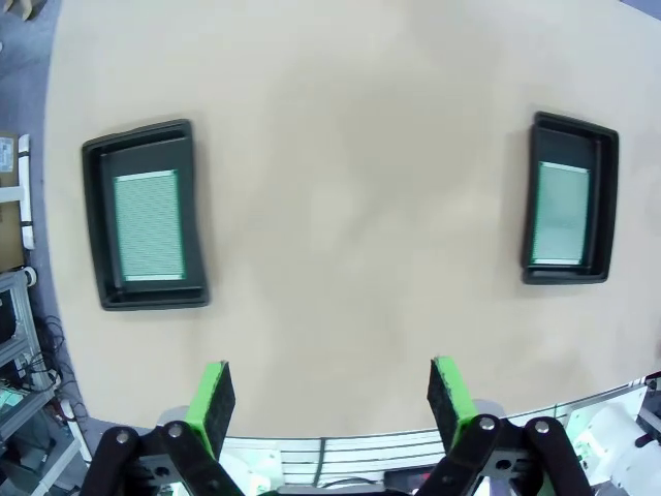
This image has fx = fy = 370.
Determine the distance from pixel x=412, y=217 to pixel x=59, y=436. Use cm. 216.4 cm.
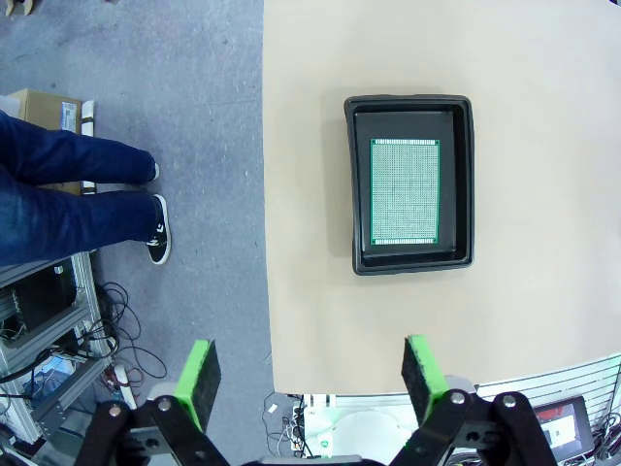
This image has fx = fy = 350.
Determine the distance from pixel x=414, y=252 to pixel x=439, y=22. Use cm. 27.9 cm.
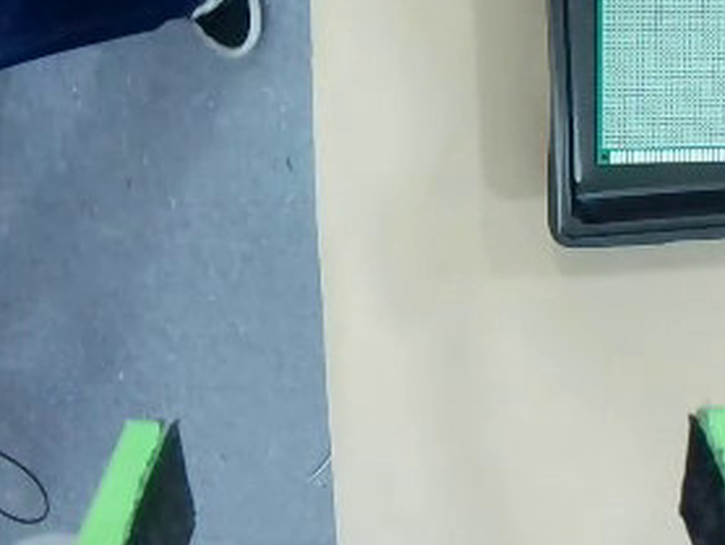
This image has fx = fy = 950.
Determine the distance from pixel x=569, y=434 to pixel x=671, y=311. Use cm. 7.8 cm.
